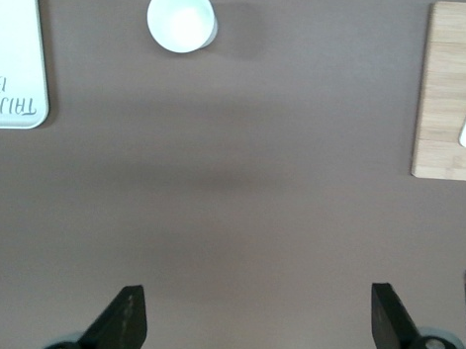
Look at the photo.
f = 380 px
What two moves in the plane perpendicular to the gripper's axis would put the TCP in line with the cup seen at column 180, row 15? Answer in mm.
left by 118mm and up by 194mm
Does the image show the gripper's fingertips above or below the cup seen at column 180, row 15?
below
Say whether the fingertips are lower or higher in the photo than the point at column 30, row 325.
higher
